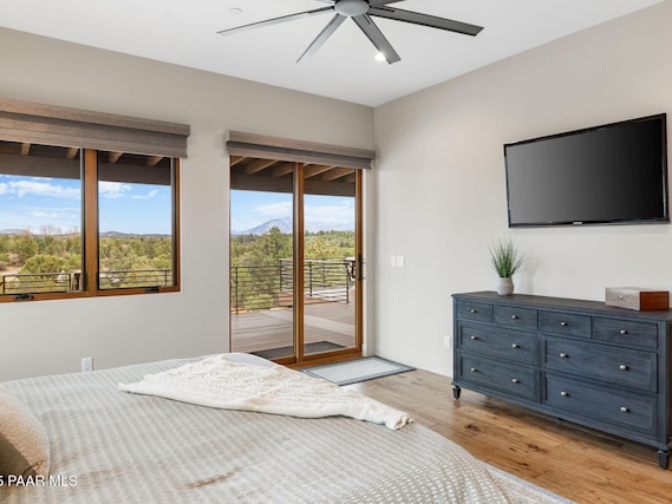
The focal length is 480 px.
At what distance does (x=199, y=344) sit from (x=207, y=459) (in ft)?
9.57

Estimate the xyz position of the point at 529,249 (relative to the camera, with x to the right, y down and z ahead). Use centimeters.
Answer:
(154, -2, 380)

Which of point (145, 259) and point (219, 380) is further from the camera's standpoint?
point (145, 259)

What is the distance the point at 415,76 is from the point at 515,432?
3085mm

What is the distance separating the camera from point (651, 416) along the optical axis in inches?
105

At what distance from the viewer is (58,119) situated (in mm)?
3560

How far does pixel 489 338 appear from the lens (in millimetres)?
3586

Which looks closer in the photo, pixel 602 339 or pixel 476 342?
pixel 602 339

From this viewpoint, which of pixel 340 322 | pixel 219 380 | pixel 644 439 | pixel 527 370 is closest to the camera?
pixel 219 380

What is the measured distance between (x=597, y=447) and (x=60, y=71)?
453cm

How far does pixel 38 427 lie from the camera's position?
148 cm

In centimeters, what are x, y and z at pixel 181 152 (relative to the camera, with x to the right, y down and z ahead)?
(-131, -84, 408)

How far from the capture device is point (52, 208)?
3.64 metres

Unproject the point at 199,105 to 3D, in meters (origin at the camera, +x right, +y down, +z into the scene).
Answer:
(-1.21, -1.29, 4.23)

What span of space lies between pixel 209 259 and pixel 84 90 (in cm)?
165

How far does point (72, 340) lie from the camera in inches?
144

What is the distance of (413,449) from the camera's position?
4.93 feet

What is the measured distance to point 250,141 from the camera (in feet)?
14.5

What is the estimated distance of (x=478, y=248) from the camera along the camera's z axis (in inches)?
165

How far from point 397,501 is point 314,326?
3.82 meters

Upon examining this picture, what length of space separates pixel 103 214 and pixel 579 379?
365 cm

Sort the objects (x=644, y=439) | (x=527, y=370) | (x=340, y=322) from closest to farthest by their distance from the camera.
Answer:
1. (x=644, y=439)
2. (x=527, y=370)
3. (x=340, y=322)
